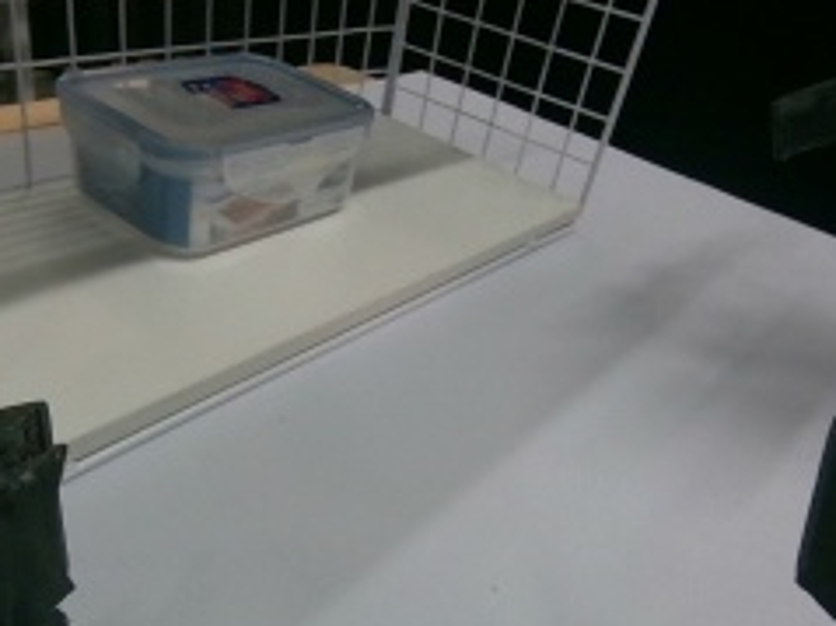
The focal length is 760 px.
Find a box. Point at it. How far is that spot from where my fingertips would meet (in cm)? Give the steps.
Where the fingertips would meet: pixel (425, 460), depth ≈ 11.4 cm
Box: pixel (215, 148), depth ≈ 29.0 cm
Ahead = object depth - fingertip depth = 29.0 - 11.4 = 17.6 cm
Right of the fingertips ≈ -6.5 cm
Down from the fingertips ≈ -10.7 cm
Total distance = √(ahead² + right² + down²) = √(17.6² + (-6.5)² + (-10.7)²) = 21.6 cm
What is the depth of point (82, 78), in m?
0.318
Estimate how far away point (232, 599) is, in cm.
21.0
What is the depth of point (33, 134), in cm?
39.4
